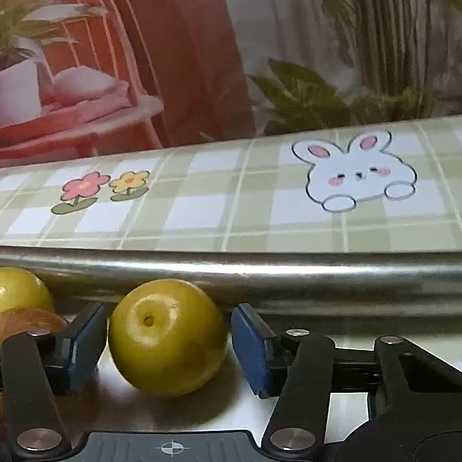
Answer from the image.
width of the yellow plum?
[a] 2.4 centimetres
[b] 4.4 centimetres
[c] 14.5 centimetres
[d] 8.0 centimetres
b

